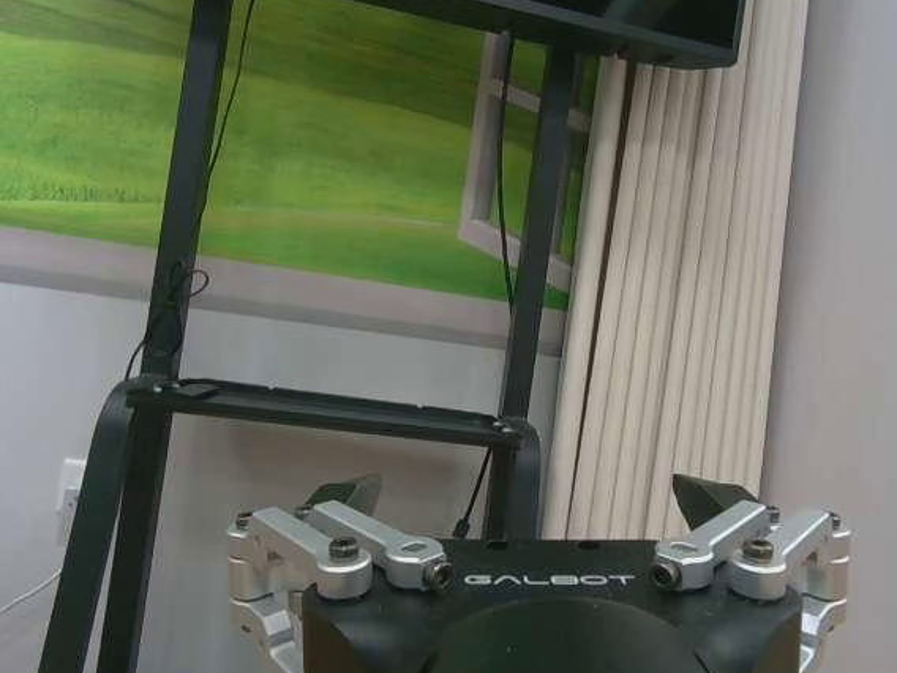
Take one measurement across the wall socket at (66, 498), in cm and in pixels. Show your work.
True size ~ 13.3 cm
Opposite edges: (58, 544), (75, 458)
Apparent size = sqrt((75 - 58)**2 + (544 - 458)**2) = 88 px
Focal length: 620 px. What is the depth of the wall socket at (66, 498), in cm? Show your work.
Depth = focal length * true size / apparent size = 620 * 13.3 / 88 = 93.7 cm
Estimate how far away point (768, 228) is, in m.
1.063
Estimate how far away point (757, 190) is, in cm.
105.3
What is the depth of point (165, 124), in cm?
96.7
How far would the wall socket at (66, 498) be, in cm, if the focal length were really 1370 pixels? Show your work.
Depth = focal length * true size / apparent size = 1370 * 13.3 / 88 = 207.1 cm
